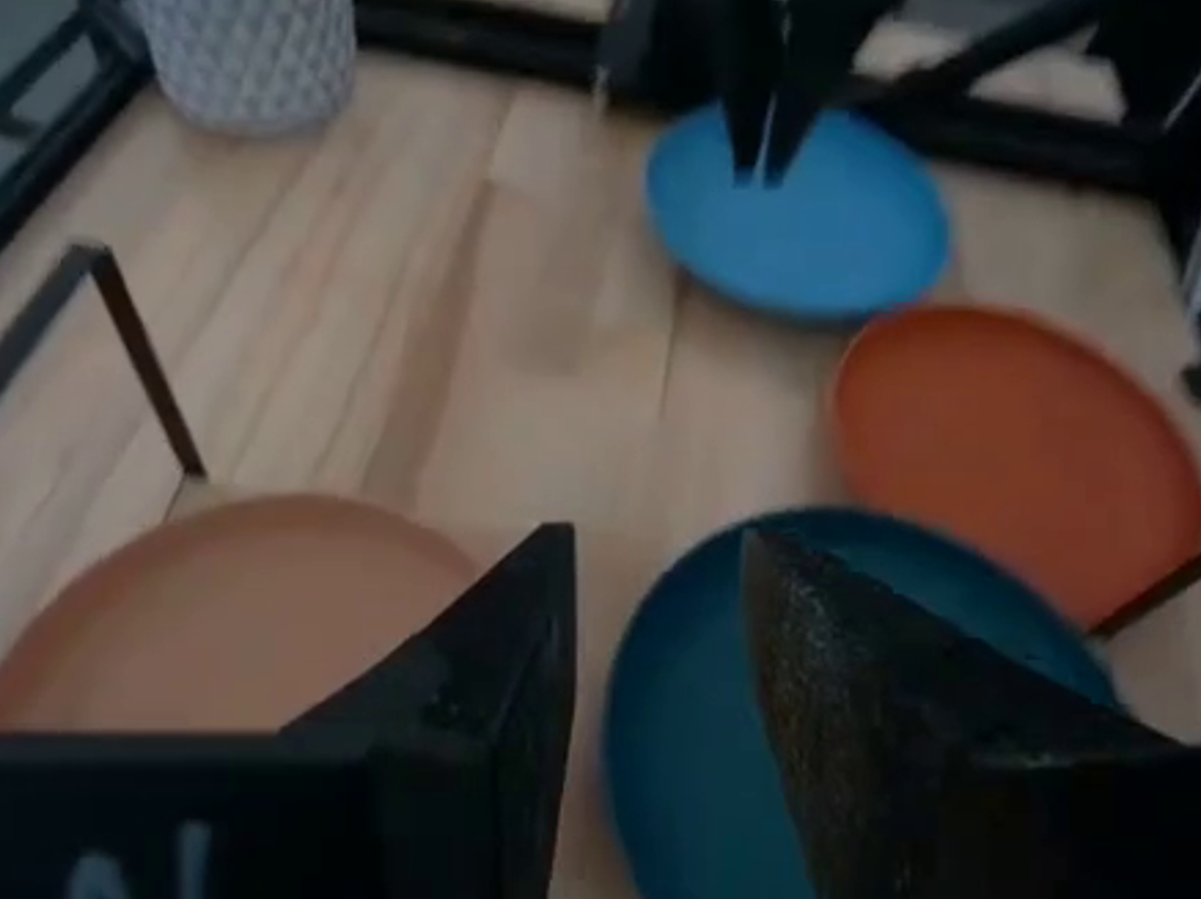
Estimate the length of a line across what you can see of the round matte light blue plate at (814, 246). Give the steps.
True size ≈ 19.5 cm
Edges: (650, 205), (946, 224)
Size in the image = sqrt((946 - 650)^2 + (224 - 205)^2) = 297 px
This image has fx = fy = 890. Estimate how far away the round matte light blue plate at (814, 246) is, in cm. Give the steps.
Depth = focal length * true size / size in the image = 890 * 19.5 / 297 = 58.4 cm
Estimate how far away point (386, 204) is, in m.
0.569
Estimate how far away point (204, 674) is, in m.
0.328
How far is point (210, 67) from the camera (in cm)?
55.3
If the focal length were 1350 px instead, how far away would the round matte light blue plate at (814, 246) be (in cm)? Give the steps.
Depth = focal length * true size / size in the image = 1350 * 19.5 / 297 = 88.6 cm
